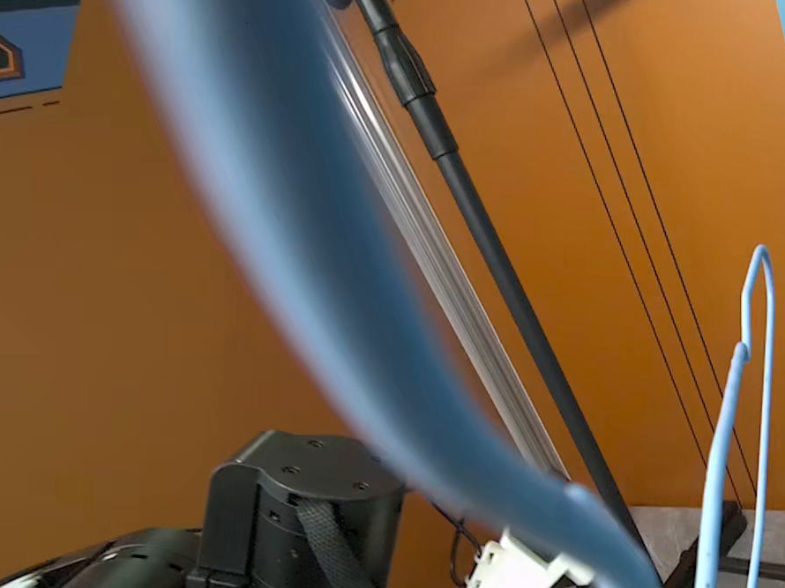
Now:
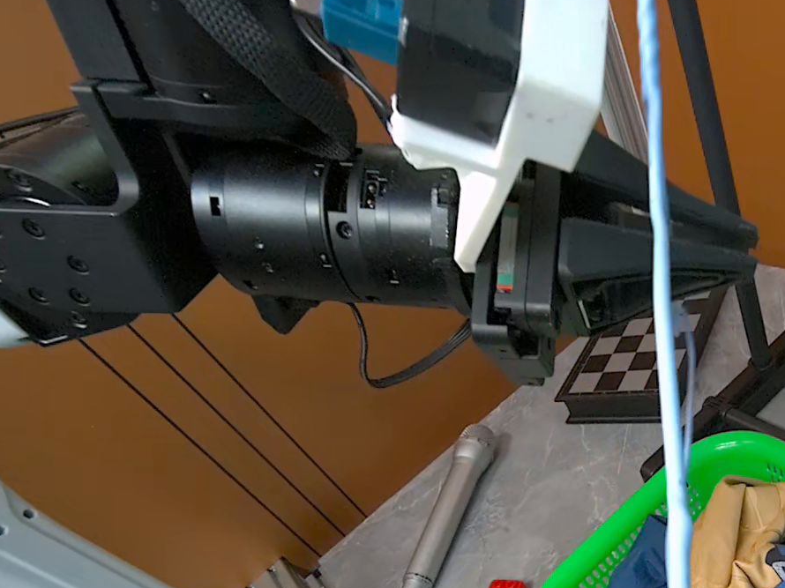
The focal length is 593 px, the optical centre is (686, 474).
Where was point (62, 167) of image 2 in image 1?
moved
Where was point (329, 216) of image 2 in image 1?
moved
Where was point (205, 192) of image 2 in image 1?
moved
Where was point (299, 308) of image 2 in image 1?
moved
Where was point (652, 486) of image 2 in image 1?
out of view
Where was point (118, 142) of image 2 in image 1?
moved
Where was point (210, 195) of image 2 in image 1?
moved
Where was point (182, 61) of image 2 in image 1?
moved
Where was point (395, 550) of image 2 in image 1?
out of view
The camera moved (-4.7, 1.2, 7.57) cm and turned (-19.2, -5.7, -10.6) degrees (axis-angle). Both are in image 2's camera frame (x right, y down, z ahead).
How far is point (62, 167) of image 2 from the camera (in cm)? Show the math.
Same point in image 1: it moved, so can't triangulate
Estimated depth ≈ 20.2 cm
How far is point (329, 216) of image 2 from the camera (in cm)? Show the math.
Same point in image 1: it moved, so can't triangulate
Estimated depth ≈ 21.5 cm
